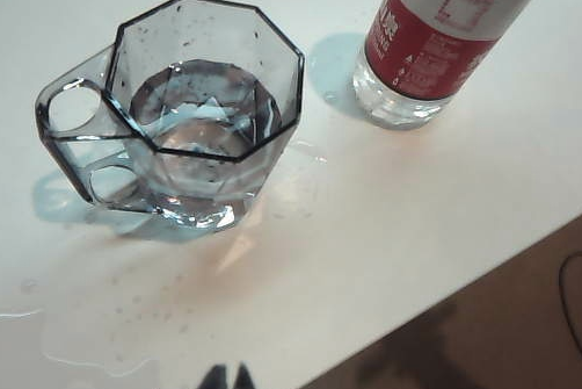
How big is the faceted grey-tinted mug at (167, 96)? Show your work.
Real span ≈ 9.9 cm
Opposite edges: (117, 35), (252, 199)
Span in the image = √((252 - 117)² + (199 - 35)²) = 212 px
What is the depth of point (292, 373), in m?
0.26
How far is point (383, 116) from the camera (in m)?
0.33
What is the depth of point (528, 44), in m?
0.39
